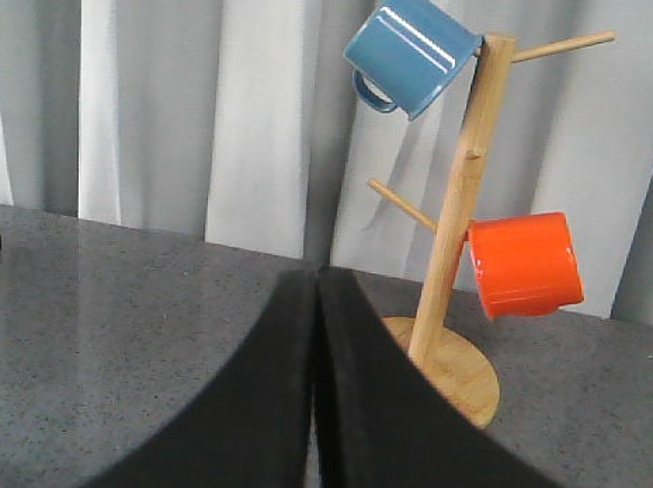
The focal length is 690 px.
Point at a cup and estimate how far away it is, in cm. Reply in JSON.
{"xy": [410, 49], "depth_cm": 44.1}
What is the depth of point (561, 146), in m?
0.62
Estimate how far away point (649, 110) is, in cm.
58.2
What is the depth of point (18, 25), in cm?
66.2
